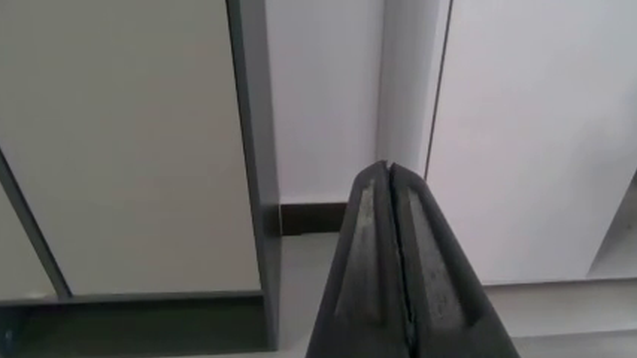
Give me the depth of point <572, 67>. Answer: 17.5 in.
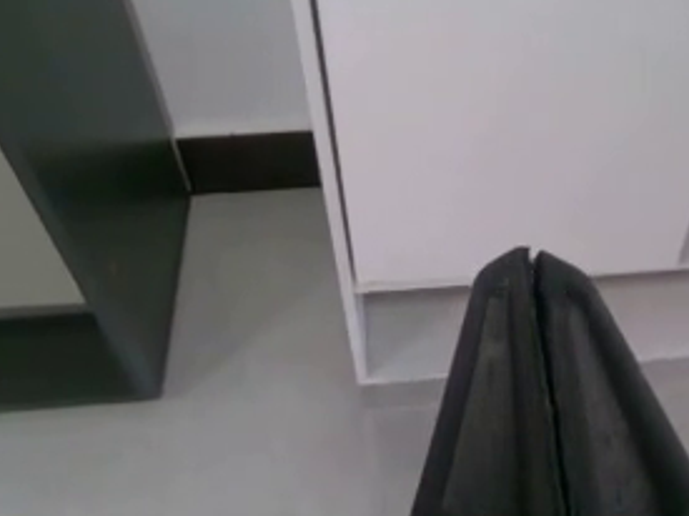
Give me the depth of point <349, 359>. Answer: 28.0 in.
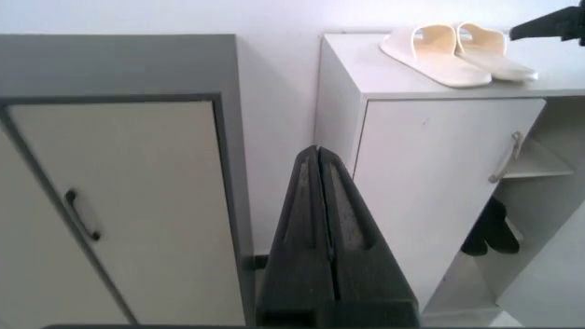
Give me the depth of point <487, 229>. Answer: 27.1 in.
